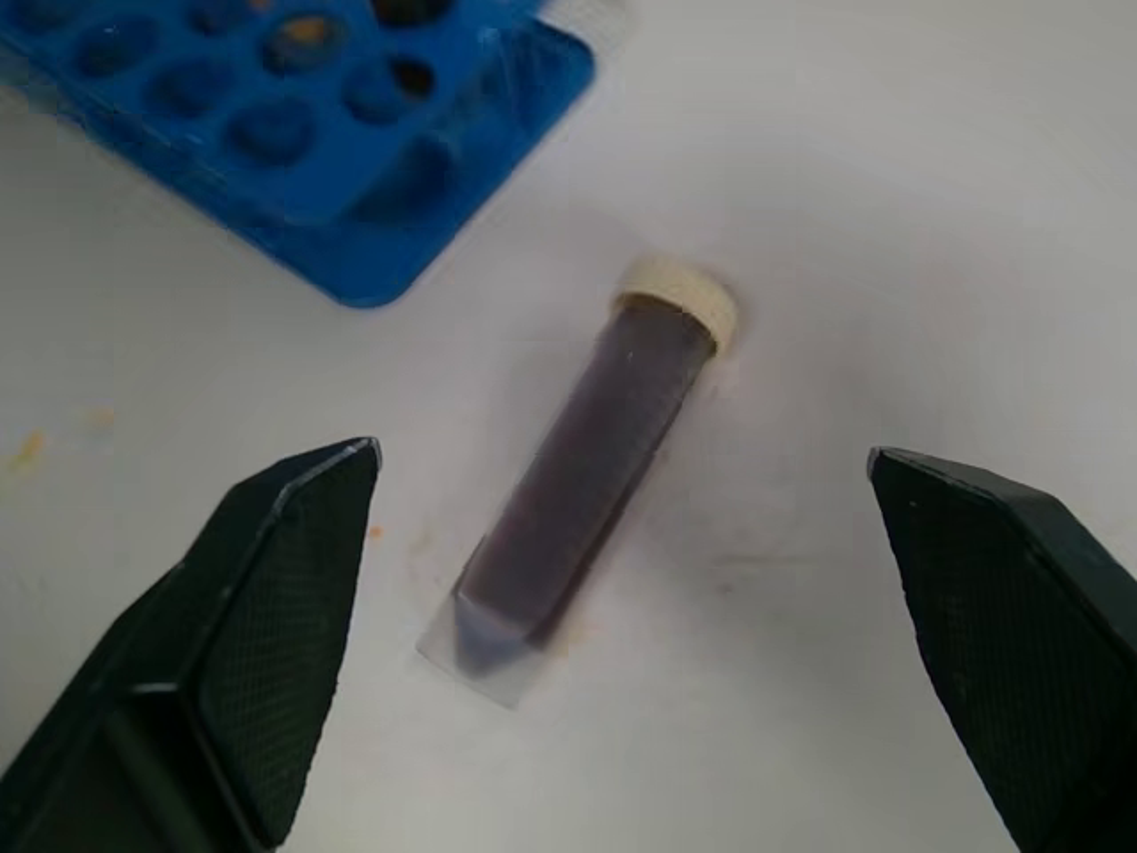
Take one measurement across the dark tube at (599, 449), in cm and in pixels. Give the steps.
Actual span ≈ 13.0 cm
Opposite edges: (469, 682), (700, 270)
Span in pixels = √((700 − 469)² + (682 − 270)²) = 472 px
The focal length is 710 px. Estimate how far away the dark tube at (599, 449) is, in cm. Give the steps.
Distance = focal length × actual span / span in pixels = 710 × 13.0 / 472 = 19.6 cm
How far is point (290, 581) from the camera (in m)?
0.07
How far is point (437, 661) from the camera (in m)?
0.18
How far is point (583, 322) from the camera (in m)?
0.22
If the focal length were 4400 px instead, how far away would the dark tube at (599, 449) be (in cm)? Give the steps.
Distance = focal length × actual span / span in pixels = 4400 × 13.0 / 472 = 121.2 cm
